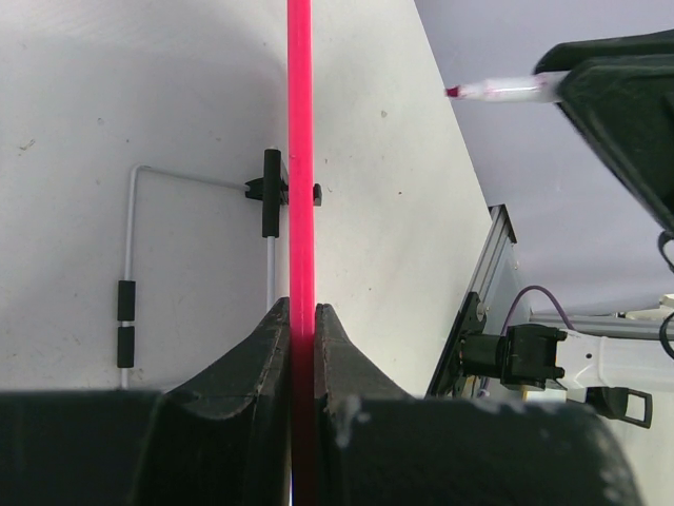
How far off is the point at (385, 240) from whoever took this picture? Write numbers in words.
Answer: Five hundred forty-six millimetres.
Under 890 millimetres from the camera, the point at (330, 37)?
Answer: Yes.
Which is closer: the point at (272, 385), the point at (357, 144)?
Answer: The point at (272, 385).
Which is closer: the point at (575, 355), the point at (92, 307)?
Answer: The point at (92, 307).
Does the point at (199, 178) sit beyond the 700 millimetres mark from the camera?
Answer: No.
